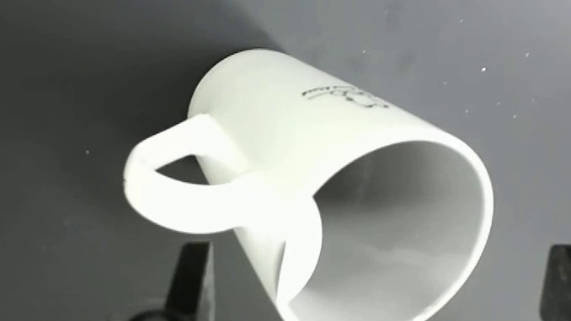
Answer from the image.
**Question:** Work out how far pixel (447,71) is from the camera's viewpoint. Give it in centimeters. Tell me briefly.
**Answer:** The distance from the camera to pixel (447,71) is 35.1 cm.

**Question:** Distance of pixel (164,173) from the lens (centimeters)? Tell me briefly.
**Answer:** Looking through the camera, pixel (164,173) is about 30.1 cm away.

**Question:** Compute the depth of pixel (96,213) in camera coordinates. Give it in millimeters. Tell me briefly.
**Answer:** Pixel (96,213) has a depth from the camera of 298 mm.

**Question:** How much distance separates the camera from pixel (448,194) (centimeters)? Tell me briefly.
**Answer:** From the lens, pixel (448,194) is about 22.9 cm away.

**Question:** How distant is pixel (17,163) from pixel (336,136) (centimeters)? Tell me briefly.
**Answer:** A string stretched from pixel (336,136) to pixel (17,163) would measure 15.7 cm.

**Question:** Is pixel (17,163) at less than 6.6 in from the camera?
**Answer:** no

